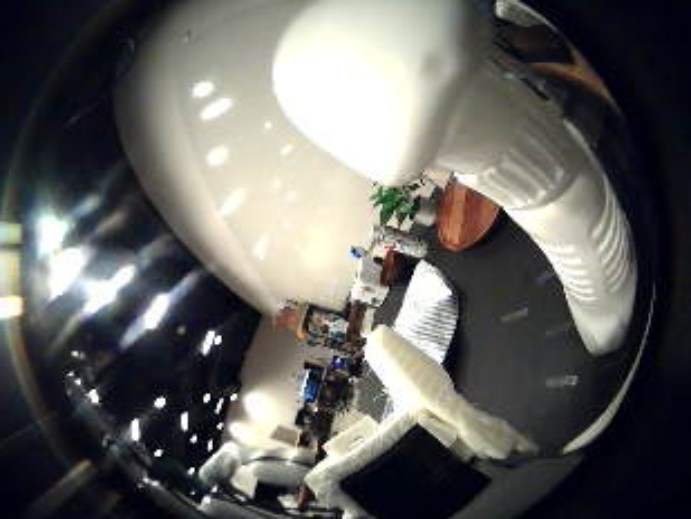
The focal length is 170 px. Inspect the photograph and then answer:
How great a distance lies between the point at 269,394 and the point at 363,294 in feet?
19.376

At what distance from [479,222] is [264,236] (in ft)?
5.072

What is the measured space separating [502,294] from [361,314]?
161.2 cm

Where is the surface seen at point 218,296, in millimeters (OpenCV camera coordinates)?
(-3272, 961, 3702)

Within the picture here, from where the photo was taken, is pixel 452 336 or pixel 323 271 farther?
pixel 323 271

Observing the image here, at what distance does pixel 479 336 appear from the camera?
0.766 ft

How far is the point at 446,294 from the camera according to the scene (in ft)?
1.119

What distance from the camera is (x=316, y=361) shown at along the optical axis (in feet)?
16.653

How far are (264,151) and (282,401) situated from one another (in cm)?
630.8

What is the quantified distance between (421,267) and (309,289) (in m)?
1.713

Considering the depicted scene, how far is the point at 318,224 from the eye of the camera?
1.187 meters

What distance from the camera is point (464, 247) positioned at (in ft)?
0.983

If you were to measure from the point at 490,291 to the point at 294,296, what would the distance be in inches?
96.92

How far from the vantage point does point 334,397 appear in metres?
3.789

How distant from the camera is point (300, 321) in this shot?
2.521 metres

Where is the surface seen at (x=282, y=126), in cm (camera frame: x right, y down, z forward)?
(-32.1, -67.4, 69.1)

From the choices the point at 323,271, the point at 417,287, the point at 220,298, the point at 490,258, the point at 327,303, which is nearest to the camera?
the point at 490,258

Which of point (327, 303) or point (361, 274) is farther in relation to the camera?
point (327, 303)

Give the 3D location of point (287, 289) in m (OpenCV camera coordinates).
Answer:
(-0.804, 0.420, 2.279)

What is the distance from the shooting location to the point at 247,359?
4859 millimetres

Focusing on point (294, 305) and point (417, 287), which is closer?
point (417, 287)

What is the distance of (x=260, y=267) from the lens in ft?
6.427

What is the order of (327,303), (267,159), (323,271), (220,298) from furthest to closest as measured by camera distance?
(220,298) > (327,303) > (323,271) > (267,159)
